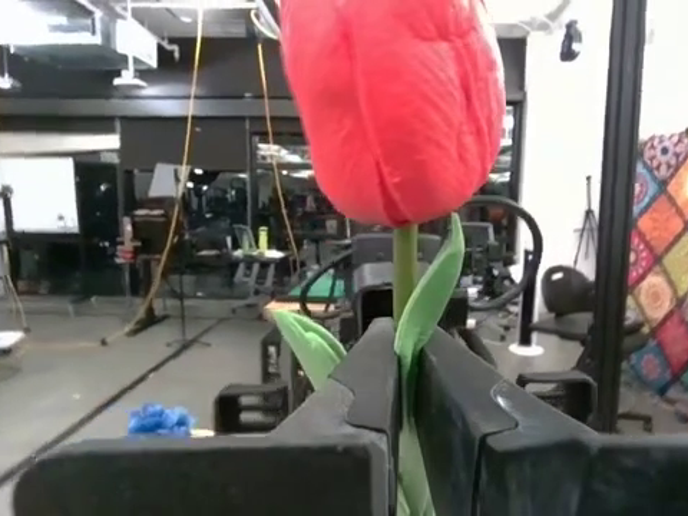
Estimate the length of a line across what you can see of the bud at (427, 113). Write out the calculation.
Real size ≈ 3.9 cm
Edge pixels: (300, 113), (503, 113)
Apparent size = 503 - 300 = 203 px
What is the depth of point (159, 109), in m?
4.861
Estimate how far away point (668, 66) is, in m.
3.575
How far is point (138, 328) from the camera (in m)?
4.382
